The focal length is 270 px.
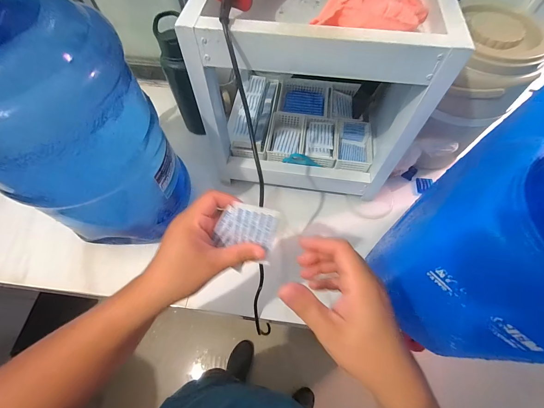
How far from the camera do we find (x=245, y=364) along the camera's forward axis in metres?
1.238

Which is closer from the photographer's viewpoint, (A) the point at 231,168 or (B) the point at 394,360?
(B) the point at 394,360

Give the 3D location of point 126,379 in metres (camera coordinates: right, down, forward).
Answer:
(-0.641, 0.775, 1.180)

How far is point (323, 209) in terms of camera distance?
24.04 inches

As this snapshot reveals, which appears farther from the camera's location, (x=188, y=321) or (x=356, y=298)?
(x=188, y=321)

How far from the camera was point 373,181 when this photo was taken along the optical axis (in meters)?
0.547

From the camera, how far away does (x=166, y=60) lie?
550 mm

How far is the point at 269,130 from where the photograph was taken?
23.98 inches

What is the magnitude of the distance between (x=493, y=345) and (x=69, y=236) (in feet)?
2.458

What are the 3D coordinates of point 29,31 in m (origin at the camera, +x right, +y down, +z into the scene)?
(-0.245, -0.174, 0.270)

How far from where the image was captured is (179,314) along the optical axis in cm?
131.8

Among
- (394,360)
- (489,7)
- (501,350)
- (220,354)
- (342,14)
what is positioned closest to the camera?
(394,360)

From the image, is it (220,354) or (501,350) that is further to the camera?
(220,354)

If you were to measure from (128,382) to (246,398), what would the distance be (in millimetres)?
1141

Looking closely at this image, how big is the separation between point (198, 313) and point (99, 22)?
4.207ft

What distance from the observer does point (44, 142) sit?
0.296m

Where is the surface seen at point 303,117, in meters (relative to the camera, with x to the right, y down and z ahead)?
(0.075, -0.204, 0.631)

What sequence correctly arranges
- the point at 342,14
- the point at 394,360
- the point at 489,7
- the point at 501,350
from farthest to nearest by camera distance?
the point at 489,7 → the point at 342,14 → the point at 501,350 → the point at 394,360

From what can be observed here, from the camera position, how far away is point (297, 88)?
689mm

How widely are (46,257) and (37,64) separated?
456 millimetres

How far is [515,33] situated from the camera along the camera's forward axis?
0.449 metres

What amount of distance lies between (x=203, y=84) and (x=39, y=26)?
0.601ft

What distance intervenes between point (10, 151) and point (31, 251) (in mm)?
391
